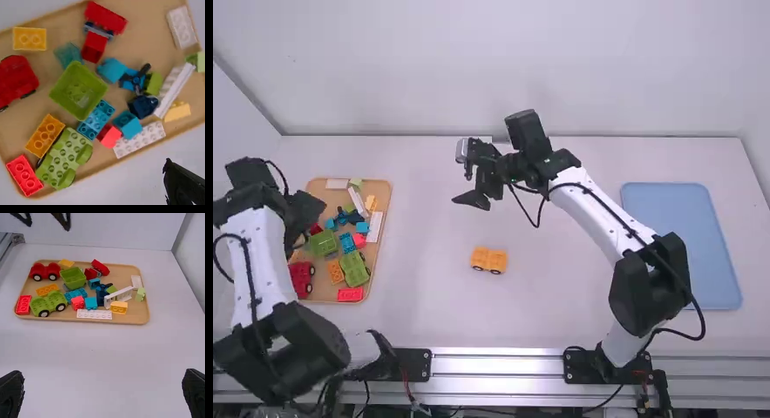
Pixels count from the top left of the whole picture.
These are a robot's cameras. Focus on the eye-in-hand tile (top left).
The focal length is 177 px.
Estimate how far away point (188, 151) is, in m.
0.329
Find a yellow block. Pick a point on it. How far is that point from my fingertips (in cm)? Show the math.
Where the fingertips would meet: at (79, 173), depth ≈ 9.5 cm
Yellow block: at (29, 39), depth ≈ 25.8 cm
Ahead = object depth - fingertip depth = 25.8 - 9.5 = 16.3 cm
Right of the fingertips ≈ -7.2 cm
Down from the fingertips ≈ -13.8 cm
Distance = √(ahead² + right² + down²) = √(16.3² + (-7.2)² + (-13.8)²) = 22.5 cm
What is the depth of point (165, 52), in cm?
30.4
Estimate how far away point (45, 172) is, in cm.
27.3
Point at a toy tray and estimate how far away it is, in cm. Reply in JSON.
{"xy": [12, 130], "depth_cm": 28.6}
